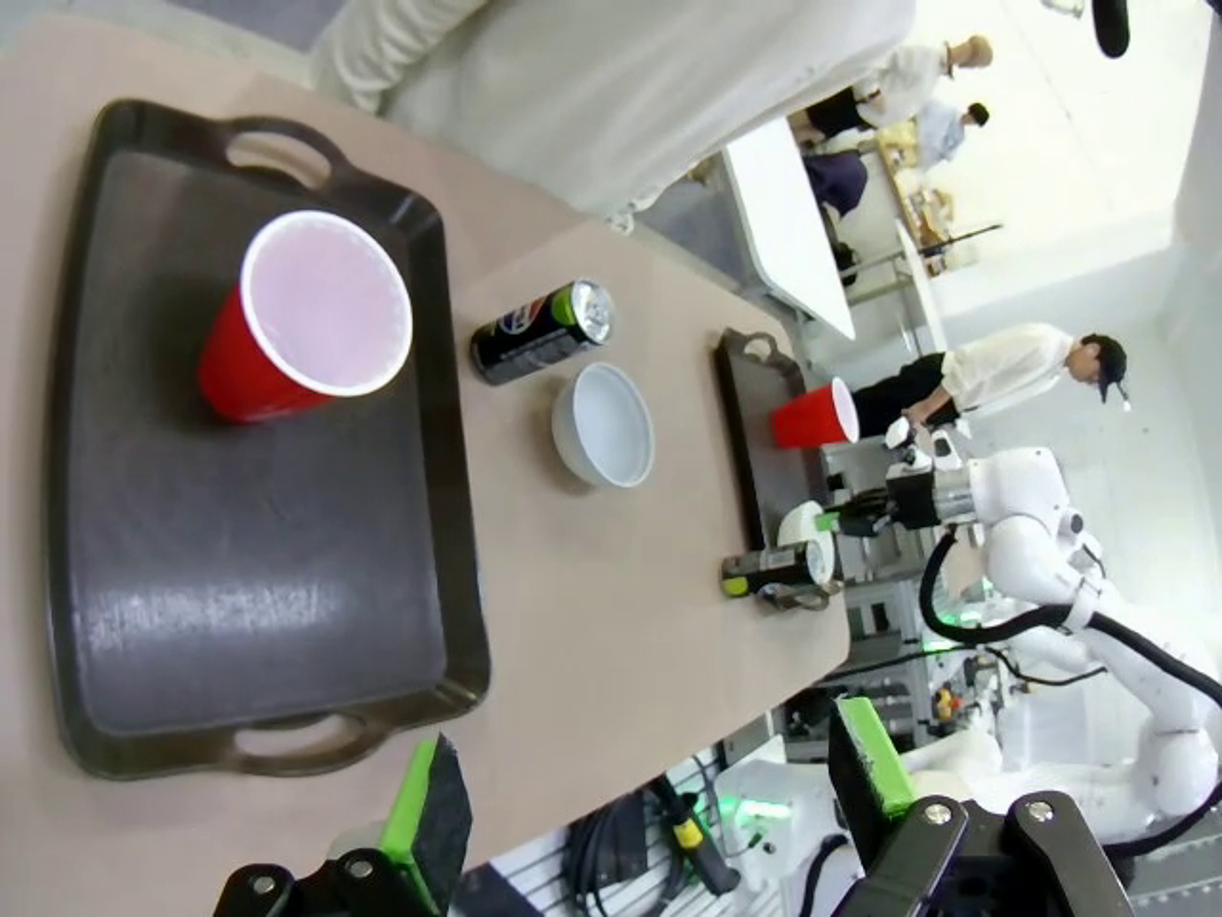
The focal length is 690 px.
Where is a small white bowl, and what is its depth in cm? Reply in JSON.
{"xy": [600, 415], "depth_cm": 63.2}
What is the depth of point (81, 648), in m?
0.26
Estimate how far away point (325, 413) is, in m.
0.42
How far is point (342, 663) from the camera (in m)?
0.39
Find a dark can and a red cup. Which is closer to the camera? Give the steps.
Dark can: at (569, 319), depth ≈ 48.0 cm
Red cup: at (312, 329), depth ≈ 36.7 cm
Depths: 36.7 < 48.0
Closer: red cup
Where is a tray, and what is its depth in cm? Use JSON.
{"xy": [264, 574], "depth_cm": 36.0}
